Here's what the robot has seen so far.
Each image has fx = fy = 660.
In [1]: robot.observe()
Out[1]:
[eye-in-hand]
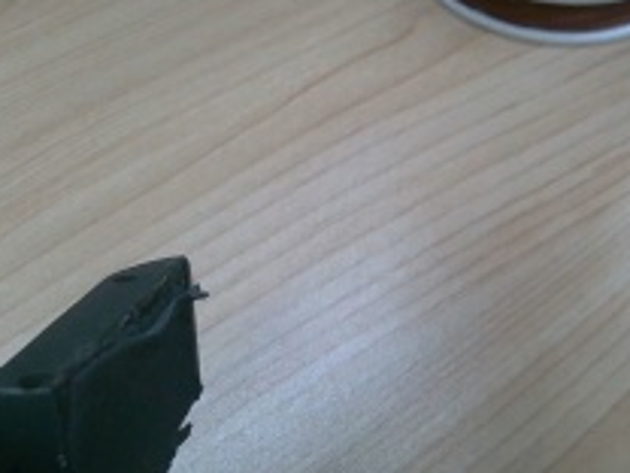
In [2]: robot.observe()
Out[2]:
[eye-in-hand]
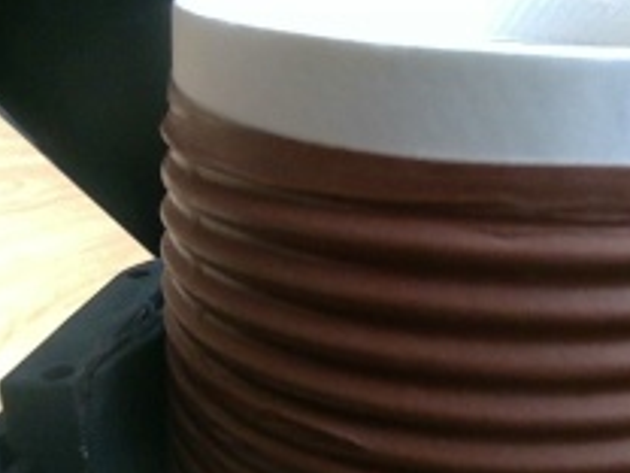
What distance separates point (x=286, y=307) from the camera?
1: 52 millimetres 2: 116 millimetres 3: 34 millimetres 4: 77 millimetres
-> 1: 52 millimetres
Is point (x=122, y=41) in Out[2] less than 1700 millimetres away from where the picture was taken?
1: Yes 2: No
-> 1: Yes
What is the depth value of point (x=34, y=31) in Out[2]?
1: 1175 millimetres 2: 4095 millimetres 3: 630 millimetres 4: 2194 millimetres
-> 1: 1175 millimetres
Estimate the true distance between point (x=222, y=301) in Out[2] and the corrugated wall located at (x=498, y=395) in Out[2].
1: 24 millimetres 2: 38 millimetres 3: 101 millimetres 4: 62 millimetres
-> 1: 24 millimetres
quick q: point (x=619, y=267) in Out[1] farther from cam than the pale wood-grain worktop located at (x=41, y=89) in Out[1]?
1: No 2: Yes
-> 1: No
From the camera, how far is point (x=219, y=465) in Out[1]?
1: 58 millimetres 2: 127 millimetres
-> 2: 127 millimetres
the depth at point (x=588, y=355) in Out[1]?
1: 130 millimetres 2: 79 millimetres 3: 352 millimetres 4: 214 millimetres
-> 1: 130 millimetres
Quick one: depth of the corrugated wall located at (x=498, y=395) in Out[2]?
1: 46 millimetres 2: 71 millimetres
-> 1: 46 millimetres
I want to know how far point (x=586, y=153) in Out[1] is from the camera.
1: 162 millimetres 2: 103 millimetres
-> 1: 162 millimetres
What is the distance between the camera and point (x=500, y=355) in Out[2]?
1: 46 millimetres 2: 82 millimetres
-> 1: 46 millimetres
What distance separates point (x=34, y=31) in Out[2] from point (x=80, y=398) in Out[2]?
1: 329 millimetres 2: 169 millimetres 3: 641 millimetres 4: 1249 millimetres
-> 4: 1249 millimetres
